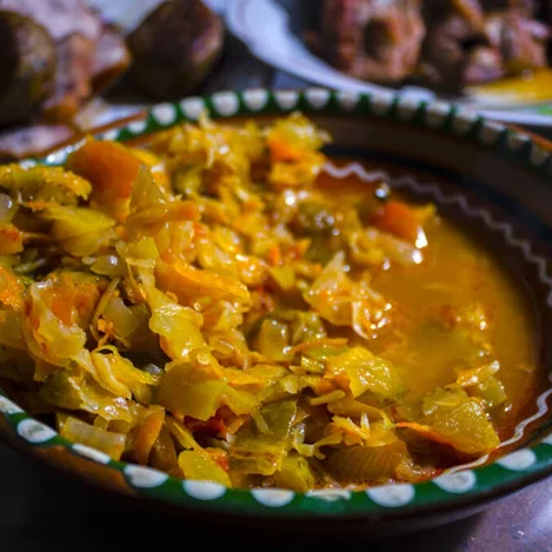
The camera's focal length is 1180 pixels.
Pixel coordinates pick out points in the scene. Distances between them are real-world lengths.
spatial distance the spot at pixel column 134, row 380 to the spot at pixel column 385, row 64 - 0.325 metres
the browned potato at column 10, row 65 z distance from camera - 0.492 metres
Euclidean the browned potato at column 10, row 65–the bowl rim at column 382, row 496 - 0.286 metres
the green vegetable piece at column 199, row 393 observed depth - 0.328 metres
